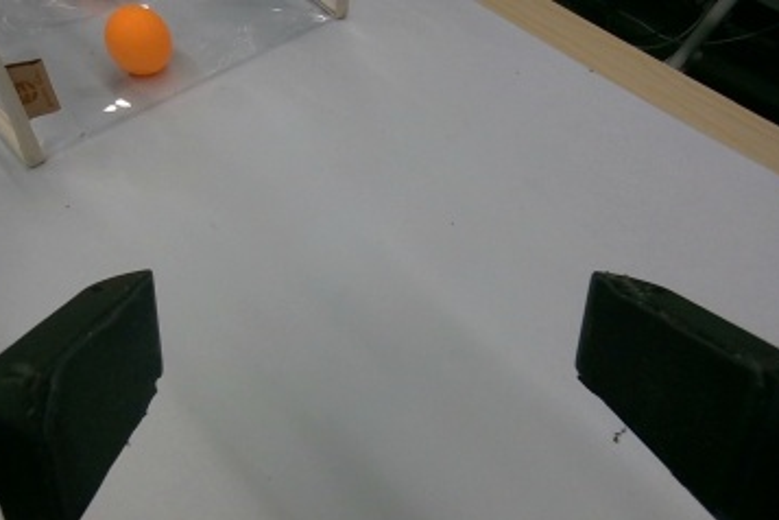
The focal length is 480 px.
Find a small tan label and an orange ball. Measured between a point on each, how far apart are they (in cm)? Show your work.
Small tan label: at (25, 71), depth ≈ 23.1 cm
Orange ball: at (138, 38), depth ≈ 28.5 cm
Offset in the image plane ≈ 5.4 cm
Depth offset = 28.5 - 23.1 = 5.4 cm
Distance = √(offset in the image plane² + depth offset²) = √(5.4² + 5.4²) = 7.6 cm
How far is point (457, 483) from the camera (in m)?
0.201
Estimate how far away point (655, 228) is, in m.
0.282
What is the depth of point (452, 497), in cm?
19.9
